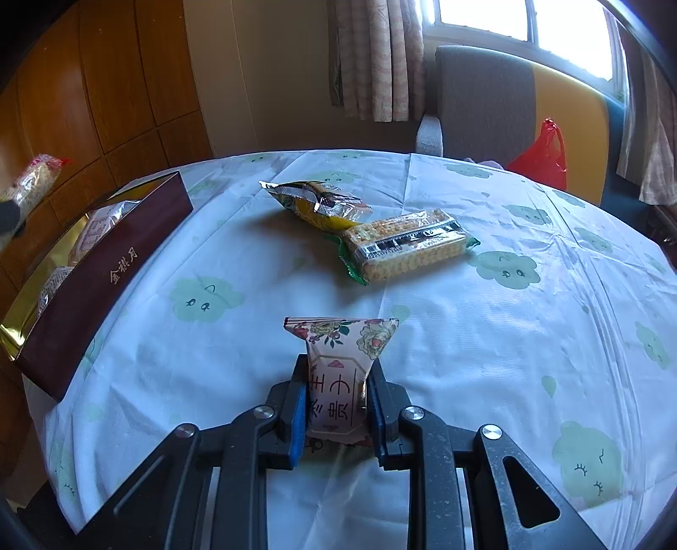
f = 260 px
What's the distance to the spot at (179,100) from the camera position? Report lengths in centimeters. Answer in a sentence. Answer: Relative to the camera, the spot at (179,100) sits at a depth of 106 cm.
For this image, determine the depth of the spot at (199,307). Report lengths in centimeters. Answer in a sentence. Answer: Looking through the camera, the spot at (199,307) is about 16 cm away.
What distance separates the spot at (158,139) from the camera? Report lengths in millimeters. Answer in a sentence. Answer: The range from the camera to the spot at (158,139) is 1064 mm.
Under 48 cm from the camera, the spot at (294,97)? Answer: no
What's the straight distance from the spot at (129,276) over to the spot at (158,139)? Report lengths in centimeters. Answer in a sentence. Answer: The vector from the spot at (129,276) to the spot at (158,139) has a length of 153 cm.
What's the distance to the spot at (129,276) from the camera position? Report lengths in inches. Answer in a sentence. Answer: The spot at (129,276) appears at a camera distance of 7 in.
